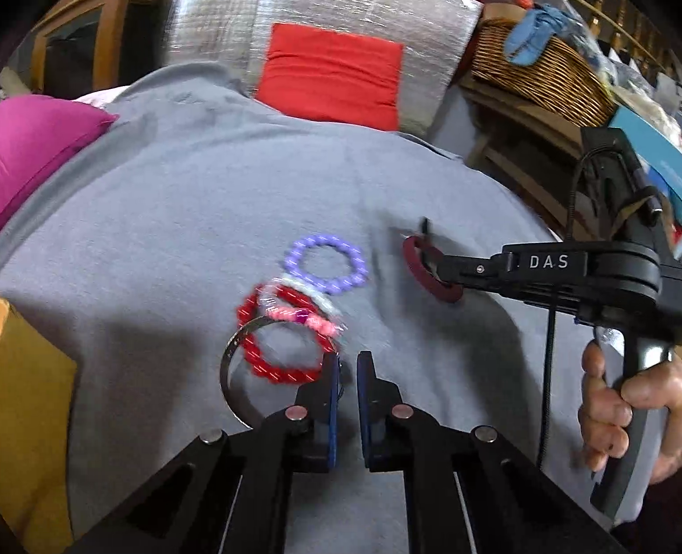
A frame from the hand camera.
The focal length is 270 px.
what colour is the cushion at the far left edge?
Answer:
magenta pink
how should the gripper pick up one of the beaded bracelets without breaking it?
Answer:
gently pinch the band, don't yank
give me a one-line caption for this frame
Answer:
Two grippers work around a small group of bracelets on a cloth-covered surface.
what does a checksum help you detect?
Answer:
corrupted or altered data
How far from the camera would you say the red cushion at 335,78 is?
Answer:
Approximately 59.4 centimeters.
